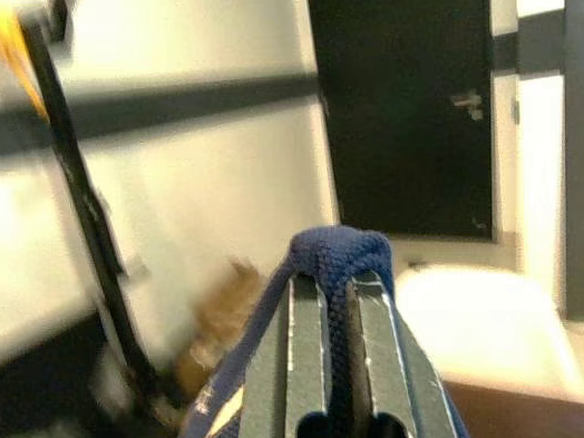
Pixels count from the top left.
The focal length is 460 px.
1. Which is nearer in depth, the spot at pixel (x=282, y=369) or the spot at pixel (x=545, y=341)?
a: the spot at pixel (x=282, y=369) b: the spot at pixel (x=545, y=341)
a
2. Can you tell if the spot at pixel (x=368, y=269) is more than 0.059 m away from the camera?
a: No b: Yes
b
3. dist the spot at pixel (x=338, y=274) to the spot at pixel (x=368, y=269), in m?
0.007 m
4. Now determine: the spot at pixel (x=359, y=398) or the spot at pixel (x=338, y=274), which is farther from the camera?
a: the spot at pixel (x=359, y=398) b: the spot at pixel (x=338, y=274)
b
